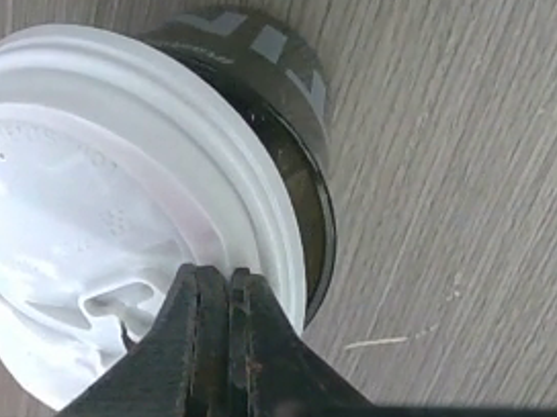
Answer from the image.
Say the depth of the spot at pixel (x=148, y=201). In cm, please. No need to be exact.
14 cm
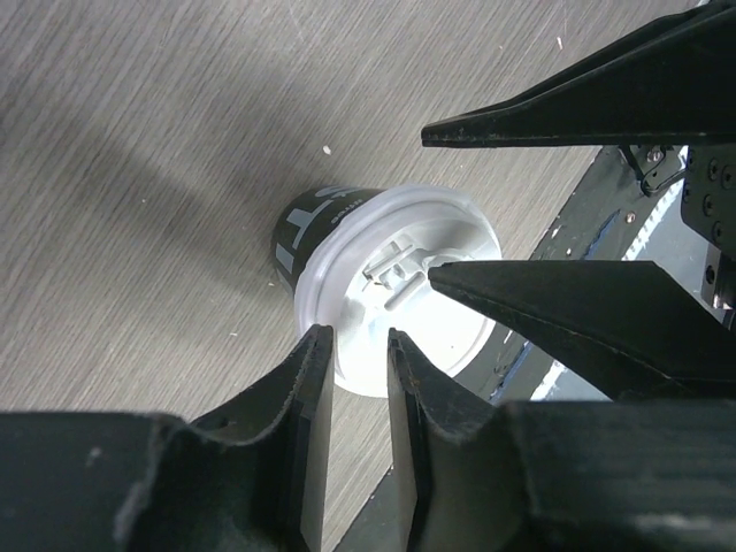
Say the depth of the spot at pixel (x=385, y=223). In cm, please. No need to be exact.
16 cm
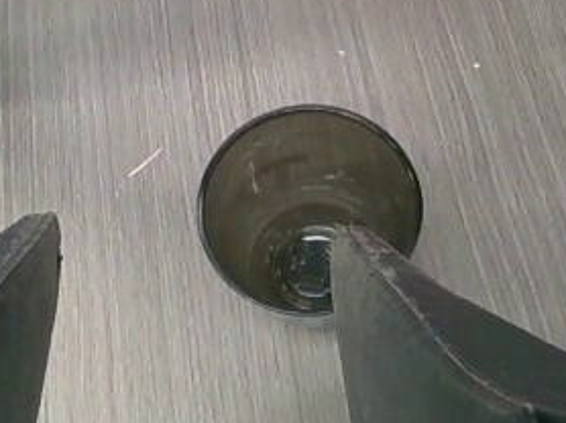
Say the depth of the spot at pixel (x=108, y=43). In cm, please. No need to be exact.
46 cm
